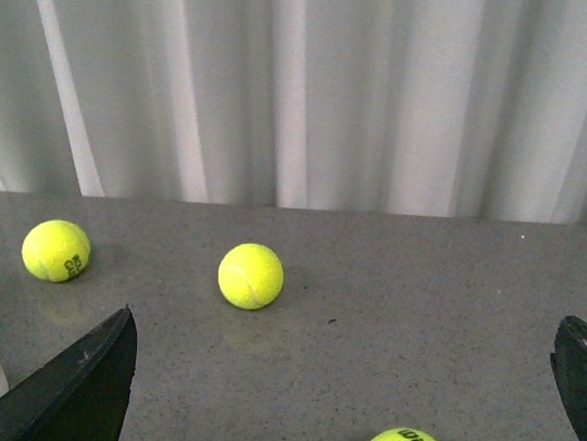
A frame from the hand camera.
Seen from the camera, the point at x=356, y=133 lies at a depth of 68.4 centimetres.
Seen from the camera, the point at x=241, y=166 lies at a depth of 72.4 centimetres.
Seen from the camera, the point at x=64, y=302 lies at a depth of 54.3 centimetres.
